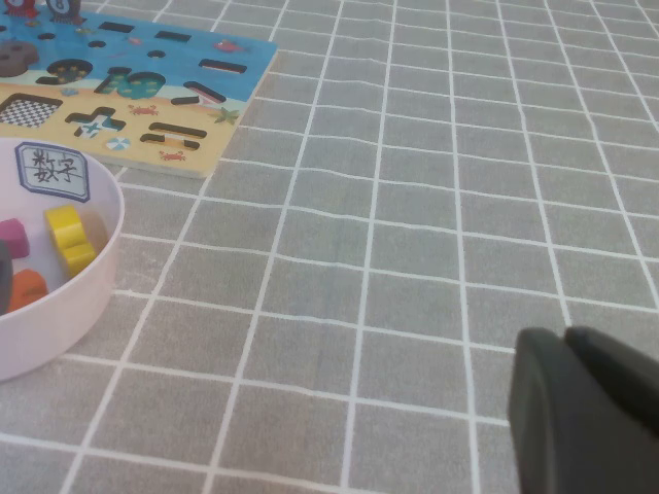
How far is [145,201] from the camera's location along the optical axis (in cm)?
33.0

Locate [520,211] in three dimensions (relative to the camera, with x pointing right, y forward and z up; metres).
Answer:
(0.110, 0.345, 0.024)

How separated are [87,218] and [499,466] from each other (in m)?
0.204

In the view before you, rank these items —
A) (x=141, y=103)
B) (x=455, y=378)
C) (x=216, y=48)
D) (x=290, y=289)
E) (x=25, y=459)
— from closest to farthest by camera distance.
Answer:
1. (x=25, y=459)
2. (x=455, y=378)
3. (x=290, y=289)
4. (x=141, y=103)
5. (x=216, y=48)

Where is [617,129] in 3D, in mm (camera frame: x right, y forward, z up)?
(197, 419, 84)

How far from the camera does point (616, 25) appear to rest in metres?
0.552

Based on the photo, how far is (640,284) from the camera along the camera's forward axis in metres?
0.308

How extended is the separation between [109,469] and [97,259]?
7.5 cm

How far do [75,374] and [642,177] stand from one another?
331 mm

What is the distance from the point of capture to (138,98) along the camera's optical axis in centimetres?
39.5

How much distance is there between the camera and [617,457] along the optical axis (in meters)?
0.071

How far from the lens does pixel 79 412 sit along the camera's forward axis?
23.7cm

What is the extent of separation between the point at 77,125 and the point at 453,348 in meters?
0.250

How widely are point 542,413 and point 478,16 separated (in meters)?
0.510

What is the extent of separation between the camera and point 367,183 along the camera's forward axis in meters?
0.355

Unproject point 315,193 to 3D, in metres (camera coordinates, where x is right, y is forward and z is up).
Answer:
(-0.003, 0.345, 0.034)

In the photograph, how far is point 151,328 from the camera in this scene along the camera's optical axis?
26.8 cm

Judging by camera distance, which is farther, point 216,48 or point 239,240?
point 216,48

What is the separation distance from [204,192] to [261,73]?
0.133 meters

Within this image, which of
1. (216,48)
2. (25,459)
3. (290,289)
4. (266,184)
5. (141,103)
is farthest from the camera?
(216,48)

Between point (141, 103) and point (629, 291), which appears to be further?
point (141, 103)

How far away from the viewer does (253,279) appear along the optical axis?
29.3cm

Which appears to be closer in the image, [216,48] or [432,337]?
[432,337]
